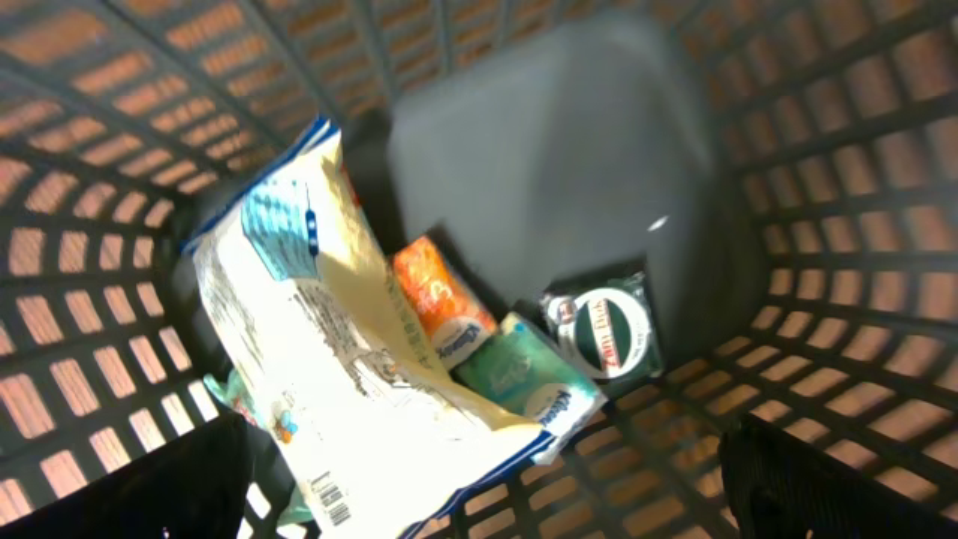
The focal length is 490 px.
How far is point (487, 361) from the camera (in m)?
0.29
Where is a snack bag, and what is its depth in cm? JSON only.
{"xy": [457, 321], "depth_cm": 28.7}
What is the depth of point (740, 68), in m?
0.28
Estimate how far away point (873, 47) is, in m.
0.21
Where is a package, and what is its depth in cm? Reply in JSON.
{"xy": [394, 439], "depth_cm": 22.0}
